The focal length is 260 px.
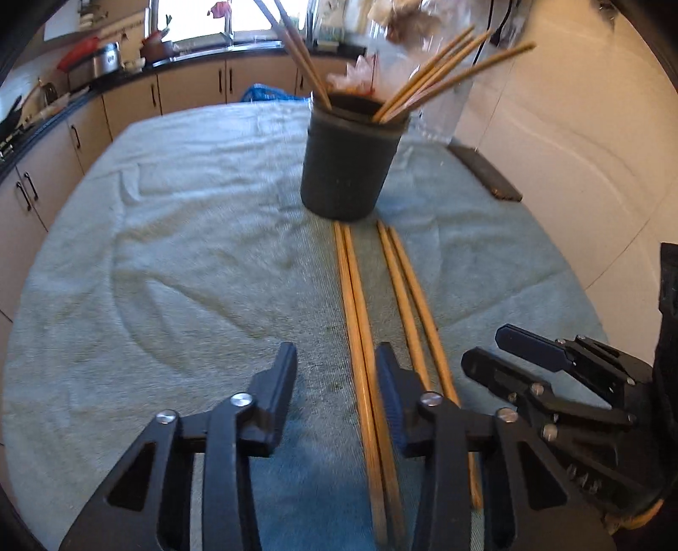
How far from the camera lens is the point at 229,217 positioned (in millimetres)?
214

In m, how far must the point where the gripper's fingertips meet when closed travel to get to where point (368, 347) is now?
0.04

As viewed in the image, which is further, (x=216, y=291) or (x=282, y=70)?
(x=282, y=70)

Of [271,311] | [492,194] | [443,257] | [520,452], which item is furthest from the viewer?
[492,194]

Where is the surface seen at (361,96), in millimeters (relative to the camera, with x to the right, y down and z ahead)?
(23, -173, 197)

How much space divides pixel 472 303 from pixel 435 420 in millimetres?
162

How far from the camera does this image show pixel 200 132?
0.32 m

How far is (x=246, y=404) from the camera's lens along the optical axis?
0.248ft

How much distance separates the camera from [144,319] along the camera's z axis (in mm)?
144

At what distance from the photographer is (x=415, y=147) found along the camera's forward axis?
38.0 centimetres

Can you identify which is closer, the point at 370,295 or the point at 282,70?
the point at 370,295

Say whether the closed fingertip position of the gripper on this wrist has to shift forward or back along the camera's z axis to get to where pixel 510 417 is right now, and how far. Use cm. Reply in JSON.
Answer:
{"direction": "back", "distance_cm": 6.6}

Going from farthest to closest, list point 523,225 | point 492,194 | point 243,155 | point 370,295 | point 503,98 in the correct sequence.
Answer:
1. point 503,98
2. point 492,194
3. point 523,225
4. point 243,155
5. point 370,295

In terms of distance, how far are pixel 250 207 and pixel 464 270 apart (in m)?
0.21

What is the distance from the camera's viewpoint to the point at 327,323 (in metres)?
0.17

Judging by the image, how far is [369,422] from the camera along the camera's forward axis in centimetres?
13.2

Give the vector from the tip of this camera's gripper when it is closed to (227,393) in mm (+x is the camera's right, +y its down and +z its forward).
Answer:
(-63, 29, 1)

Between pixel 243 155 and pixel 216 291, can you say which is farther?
pixel 243 155

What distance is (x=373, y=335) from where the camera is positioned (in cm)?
17.1

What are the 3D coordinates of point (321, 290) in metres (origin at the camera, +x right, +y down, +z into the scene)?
(-0.011, 0.005, 0.186)

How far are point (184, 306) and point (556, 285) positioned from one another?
0.40 meters

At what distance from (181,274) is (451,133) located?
530 mm

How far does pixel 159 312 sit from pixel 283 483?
13.6 centimetres

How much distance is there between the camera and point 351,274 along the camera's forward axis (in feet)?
0.64

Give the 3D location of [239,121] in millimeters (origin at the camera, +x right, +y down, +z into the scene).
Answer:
(-161, -265, 349)

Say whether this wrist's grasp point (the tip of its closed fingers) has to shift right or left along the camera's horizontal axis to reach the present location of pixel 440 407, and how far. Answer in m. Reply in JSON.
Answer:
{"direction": "right", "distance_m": 0.034}

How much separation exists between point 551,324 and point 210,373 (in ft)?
1.02
